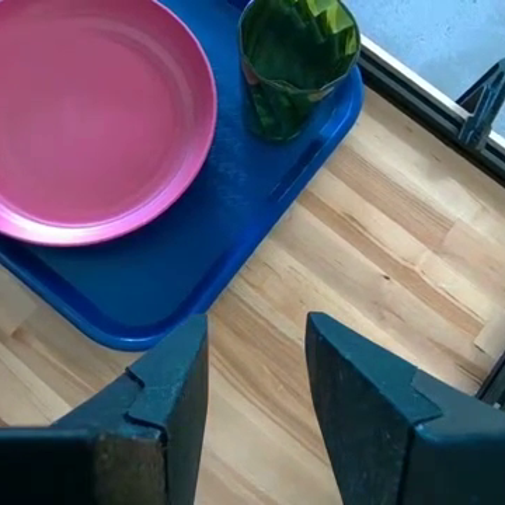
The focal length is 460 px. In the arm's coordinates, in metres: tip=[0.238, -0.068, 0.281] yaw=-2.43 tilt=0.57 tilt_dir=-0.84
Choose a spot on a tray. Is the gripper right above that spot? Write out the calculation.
Tray: at (181, 267)
Where the gripper would land: (236, 345)
Error right in the image ≈ -0.048 m
Error up in the image ≈ 0.068 m
Image right, in the arm's axes = (cos(yaw), sin(yaw)) = (cos(-2.43), sin(-2.43)) = (-0.757, -0.653)
Image up, in the arm's axes = (-sin(yaw), cos(yaw)) = (0.653, -0.757)
Move = error right · image right + error up · image up = -0.048 · (-0.757, -0.653) + 0.068 · (0.653, -0.757) = (0.081, -0.020) m
Target = tip + move = (0.238, -0.068) + (0.081, -0.020) = (0.319, -0.088) m
Length of the move = √(0.081² + (-0.020)²) = 0.083 m
Lined up (within 0.02 m)? 0.083 ≥ 0.02, so no
